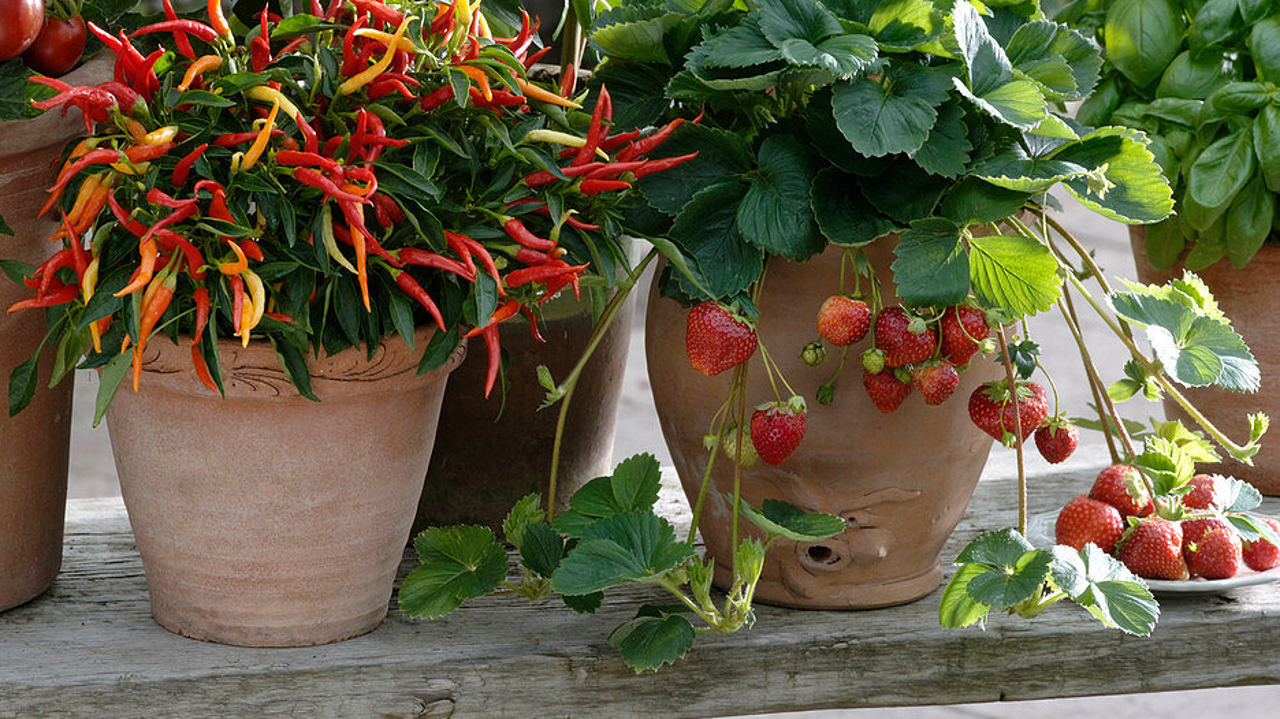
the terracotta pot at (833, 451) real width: 16.8 centimetres
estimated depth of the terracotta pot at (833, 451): 115.1 centimetres
